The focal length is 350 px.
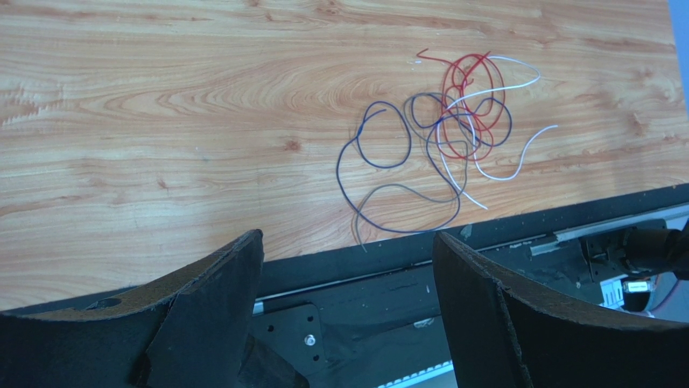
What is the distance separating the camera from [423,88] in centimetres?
43.8

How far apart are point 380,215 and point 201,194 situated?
7.55 inches

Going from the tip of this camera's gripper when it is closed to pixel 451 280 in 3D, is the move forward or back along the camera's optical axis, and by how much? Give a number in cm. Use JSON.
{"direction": "back", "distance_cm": 2.7}

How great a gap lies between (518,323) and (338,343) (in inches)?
12.67

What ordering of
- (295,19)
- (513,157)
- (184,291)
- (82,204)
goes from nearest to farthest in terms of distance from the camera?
(184,291) → (82,204) → (295,19) → (513,157)

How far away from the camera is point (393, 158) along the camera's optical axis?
1.363ft

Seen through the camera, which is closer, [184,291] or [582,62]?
[184,291]

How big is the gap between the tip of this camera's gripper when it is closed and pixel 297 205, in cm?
22.7

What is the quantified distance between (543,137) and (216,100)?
44.7 cm

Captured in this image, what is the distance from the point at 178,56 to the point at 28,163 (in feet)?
0.517

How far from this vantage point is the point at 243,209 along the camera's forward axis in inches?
13.75

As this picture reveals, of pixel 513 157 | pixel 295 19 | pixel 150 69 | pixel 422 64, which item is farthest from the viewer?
pixel 513 157

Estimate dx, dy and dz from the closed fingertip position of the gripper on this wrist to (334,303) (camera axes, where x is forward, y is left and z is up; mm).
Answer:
(223, 16, -94)

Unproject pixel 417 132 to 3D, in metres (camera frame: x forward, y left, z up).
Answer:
(0.430, -0.084, 0.080)

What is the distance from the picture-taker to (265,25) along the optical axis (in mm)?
372

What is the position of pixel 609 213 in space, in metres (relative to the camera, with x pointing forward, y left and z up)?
(0.554, -0.418, -0.026)

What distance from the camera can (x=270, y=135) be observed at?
365 millimetres

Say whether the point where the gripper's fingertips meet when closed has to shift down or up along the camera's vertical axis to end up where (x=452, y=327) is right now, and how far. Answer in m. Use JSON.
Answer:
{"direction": "down", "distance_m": 0.026}

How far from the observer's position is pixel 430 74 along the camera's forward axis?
1.457 ft

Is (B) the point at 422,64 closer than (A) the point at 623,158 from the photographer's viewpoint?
Yes

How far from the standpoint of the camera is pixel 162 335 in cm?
7.0

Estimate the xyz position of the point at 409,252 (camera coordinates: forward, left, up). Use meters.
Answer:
(0.418, -0.072, -0.066)

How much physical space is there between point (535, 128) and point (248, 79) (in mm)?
402

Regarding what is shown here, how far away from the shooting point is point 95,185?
30.5 cm

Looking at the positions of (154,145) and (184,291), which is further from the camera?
(154,145)

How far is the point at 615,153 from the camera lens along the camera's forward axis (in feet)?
1.851

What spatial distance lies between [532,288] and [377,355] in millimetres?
329
